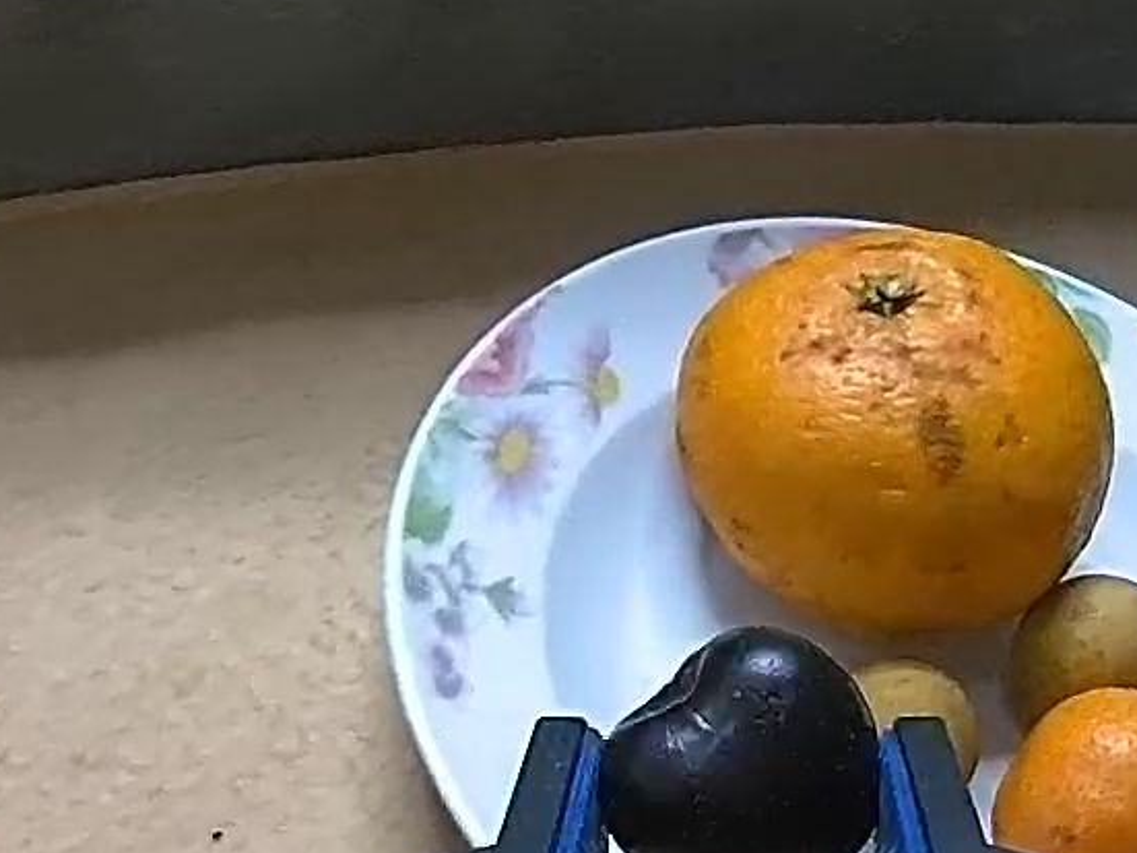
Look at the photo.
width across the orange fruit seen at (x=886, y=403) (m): 0.070
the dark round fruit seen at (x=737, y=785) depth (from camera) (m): 0.108
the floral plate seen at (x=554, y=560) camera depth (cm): 20.3
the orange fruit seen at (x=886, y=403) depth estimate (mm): 186
